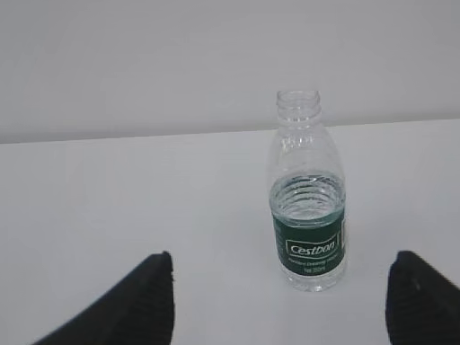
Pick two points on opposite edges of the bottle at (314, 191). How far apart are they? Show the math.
Real size: about 5.9 cm
Edge pixels: (268, 191), (345, 191)
Size in the image = 345 - 268 = 77 px
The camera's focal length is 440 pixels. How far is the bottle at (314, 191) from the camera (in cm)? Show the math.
Distance = focal length * real size / size in the image = 440 * 5.9 / 77 = 33.7 cm
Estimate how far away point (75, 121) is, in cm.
62.1
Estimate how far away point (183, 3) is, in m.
0.51
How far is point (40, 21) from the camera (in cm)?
52.7
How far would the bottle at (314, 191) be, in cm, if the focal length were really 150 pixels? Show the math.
Distance = focal length * real size / size in the image = 150 * 5.9 / 77 = 11.5 cm
